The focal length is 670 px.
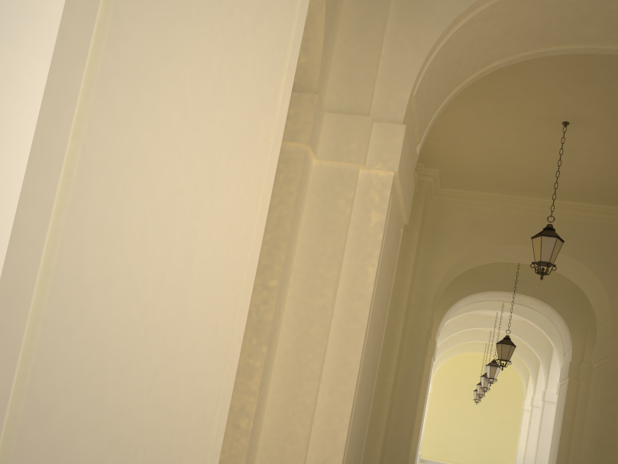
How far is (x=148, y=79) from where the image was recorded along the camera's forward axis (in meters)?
1.70

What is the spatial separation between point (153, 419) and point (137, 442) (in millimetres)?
98

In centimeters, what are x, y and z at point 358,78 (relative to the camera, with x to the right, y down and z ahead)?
(44, -132, 618)

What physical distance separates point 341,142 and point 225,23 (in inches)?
154

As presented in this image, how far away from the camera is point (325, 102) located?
618cm

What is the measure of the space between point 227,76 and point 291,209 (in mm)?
3462

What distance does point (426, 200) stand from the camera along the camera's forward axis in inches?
558

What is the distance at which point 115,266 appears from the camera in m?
1.61

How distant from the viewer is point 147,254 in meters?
1.76

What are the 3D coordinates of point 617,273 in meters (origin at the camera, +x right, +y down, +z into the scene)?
(6.22, 0.82, 13.44)

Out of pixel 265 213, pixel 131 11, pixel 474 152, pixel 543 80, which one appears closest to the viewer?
pixel 131 11

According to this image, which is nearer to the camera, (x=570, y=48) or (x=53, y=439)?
(x=53, y=439)

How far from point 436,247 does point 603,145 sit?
13.4 ft

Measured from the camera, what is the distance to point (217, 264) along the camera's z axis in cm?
223

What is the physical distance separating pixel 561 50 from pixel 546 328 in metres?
17.1

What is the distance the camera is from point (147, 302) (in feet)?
5.84

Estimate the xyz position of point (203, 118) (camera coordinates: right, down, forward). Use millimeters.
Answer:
(-304, -321, 2026)

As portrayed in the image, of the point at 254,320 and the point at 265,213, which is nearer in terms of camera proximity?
the point at 265,213

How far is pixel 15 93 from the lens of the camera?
134cm

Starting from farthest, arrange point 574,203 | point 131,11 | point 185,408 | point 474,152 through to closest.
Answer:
point 574,203, point 474,152, point 185,408, point 131,11

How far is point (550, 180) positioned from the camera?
13105mm

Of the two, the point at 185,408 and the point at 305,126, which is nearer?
the point at 185,408

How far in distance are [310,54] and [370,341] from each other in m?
2.48
